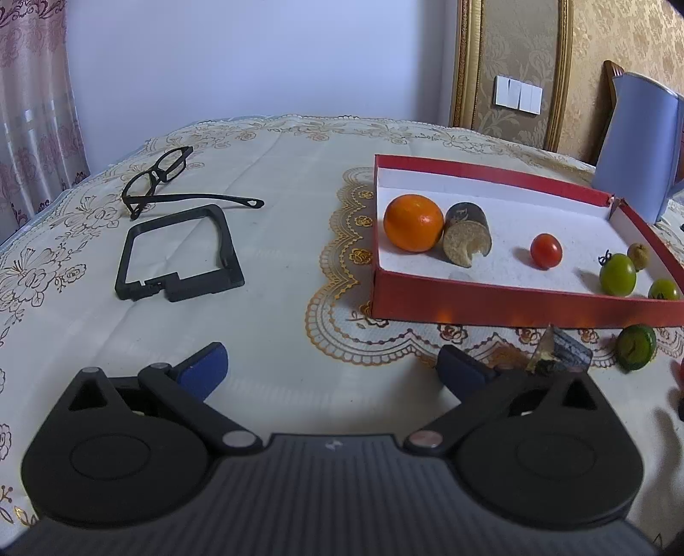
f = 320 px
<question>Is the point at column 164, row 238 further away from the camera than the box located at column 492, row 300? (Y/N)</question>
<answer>Y</answer>
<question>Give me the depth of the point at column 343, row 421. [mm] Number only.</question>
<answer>125</answer>
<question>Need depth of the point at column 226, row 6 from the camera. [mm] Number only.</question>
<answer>621</answer>
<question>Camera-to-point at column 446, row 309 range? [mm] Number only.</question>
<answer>161</answer>
